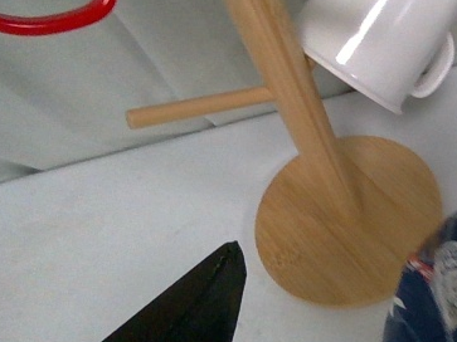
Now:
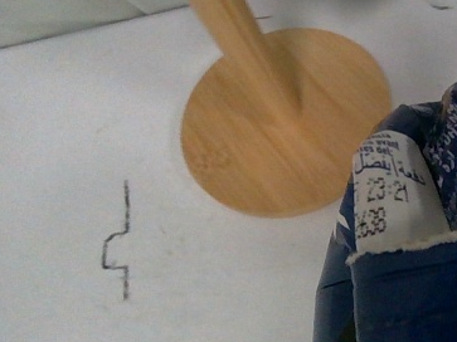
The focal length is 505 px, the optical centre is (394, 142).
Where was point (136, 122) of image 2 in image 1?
[211, 223]
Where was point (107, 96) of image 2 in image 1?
[183, 200]
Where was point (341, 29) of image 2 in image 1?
[391, 135]
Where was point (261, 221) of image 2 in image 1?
[330, 313]
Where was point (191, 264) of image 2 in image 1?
out of view
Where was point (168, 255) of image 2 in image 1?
out of view
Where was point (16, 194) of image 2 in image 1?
[104, 293]
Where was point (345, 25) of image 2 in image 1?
[394, 131]
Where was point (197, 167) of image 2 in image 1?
[271, 264]
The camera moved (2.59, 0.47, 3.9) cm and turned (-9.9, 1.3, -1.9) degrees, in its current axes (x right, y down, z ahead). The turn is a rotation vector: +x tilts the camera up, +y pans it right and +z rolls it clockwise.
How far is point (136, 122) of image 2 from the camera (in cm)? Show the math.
Match in image 1: (211, 223)
Lens distortion: small
Corrected for the turn = (211, 223) rotated by (9.9, -1.3, 1.9) degrees = (199, 129)
Shift in x = 199 − 136 = 63 px
Pixels from centre = 199 − 394 = -195 px
Depth = (focal length × move right − pixels from centre × move ahead) / shift = (505 × 2.59 − (-195) × 3.9) / 63 = (1307.95 − (-760.5)) / 63 = 2068.45 / 63 = 32.8 cm
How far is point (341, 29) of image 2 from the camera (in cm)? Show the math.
Match in image 1: (391, 135)
Lens distortion: small
Corrected for the turn = (391, 135) rotated by (9.9, -1.3, 1.9) degrees = (381, 46)
Shift in x = 381 − 341 = 40 px
Pixels from centre = 381 − 394 = -13 px
Depth = (focal length × move right − pixels from centre × move ahead) / shift = (505 × 2.59 − (-13) × 3.9) / 40 = (1307.95 − (-50.7)) / 40 = 1358.65 / 40 = 34.0 cm
